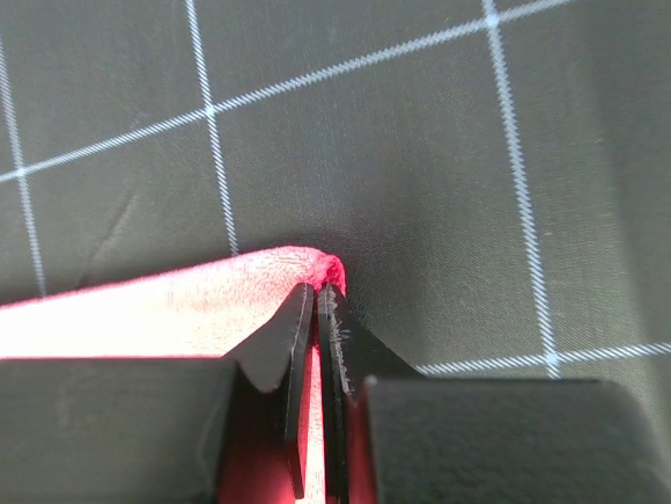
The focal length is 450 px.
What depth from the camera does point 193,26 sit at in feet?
0.564

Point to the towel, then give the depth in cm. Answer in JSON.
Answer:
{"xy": [149, 309], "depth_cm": 17.2}

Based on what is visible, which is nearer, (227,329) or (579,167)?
(579,167)

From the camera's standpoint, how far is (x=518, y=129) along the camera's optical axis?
14.2cm

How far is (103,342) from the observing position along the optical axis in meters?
0.185

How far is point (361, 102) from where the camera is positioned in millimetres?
156

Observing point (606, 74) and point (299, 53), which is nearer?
point (606, 74)

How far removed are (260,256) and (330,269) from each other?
26 millimetres

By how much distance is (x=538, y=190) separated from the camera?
14.2cm

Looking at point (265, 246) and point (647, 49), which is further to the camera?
point (265, 246)

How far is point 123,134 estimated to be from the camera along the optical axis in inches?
7.33

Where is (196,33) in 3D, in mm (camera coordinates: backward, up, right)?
(-172, 85, -54)

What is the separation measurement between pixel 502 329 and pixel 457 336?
15mm

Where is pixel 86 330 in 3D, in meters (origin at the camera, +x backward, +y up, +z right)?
(-0.185, -0.033, -0.104)

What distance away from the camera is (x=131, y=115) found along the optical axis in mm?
184

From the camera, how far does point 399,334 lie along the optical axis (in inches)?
6.26

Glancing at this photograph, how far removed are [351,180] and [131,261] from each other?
0.102 m
